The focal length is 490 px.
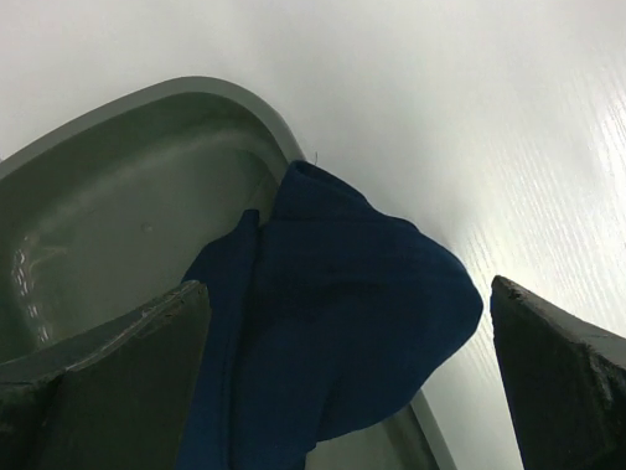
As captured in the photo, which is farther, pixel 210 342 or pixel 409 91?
pixel 409 91

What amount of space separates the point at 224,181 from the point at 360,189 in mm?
89

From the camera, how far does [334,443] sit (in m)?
0.324

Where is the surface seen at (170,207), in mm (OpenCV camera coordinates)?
(-95, -18, 330)

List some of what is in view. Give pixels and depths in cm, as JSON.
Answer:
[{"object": "navy cloth", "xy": [337, 316], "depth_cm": 22.9}]

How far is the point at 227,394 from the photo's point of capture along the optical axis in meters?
0.224

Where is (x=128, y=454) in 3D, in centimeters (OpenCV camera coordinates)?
(-3.7, 4.4, 9.9)

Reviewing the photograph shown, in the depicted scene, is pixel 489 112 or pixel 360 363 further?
pixel 489 112

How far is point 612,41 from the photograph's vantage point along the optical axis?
270 mm

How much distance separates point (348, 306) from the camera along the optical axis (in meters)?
0.230

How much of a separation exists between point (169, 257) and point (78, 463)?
0.850ft

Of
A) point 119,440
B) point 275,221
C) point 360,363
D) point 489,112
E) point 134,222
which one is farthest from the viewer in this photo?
point 134,222

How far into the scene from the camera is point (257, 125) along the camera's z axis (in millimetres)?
271

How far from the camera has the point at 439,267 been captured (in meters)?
0.240

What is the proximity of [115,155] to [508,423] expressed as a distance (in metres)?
0.304

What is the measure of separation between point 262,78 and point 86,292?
0.191 m

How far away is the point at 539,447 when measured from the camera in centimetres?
10.6

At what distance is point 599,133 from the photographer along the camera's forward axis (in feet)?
0.907
